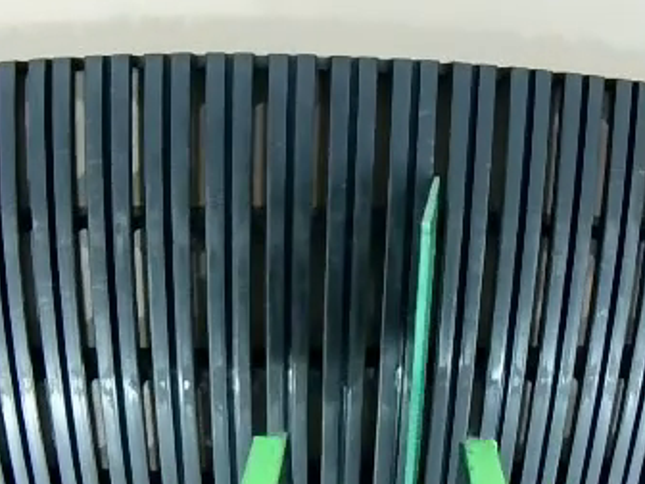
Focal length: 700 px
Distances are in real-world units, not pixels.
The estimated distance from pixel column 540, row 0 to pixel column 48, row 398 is 7.4 in.
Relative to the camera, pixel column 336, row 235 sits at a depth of 7.1 in.
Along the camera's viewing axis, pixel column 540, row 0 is 7.6 in out.
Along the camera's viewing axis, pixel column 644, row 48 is 7.7 in out.
